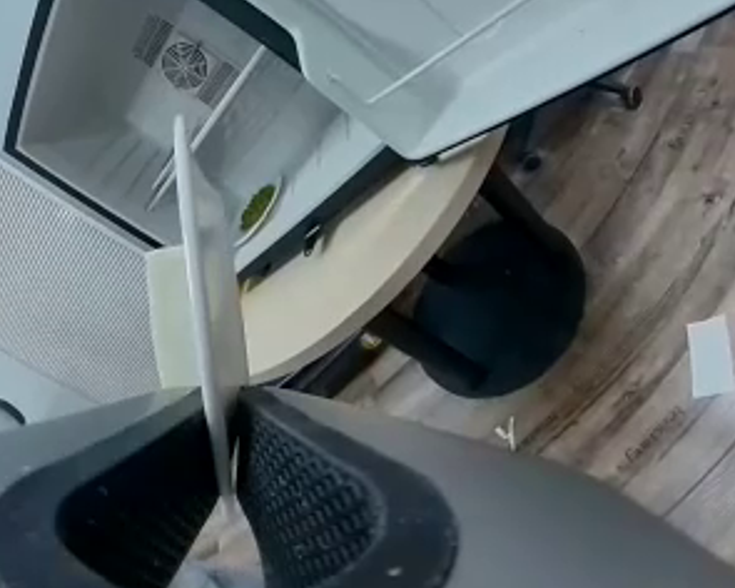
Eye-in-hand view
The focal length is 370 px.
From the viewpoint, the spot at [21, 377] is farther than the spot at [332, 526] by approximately 61.6 inches.
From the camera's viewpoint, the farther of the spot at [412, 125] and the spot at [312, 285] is the spot at [312, 285].
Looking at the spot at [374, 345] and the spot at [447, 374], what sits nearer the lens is the spot at [447, 374].
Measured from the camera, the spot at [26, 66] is 11.0 inches away.
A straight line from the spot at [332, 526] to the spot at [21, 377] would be 101.7 inches long.
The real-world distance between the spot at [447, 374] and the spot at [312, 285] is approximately 26.7 inches.
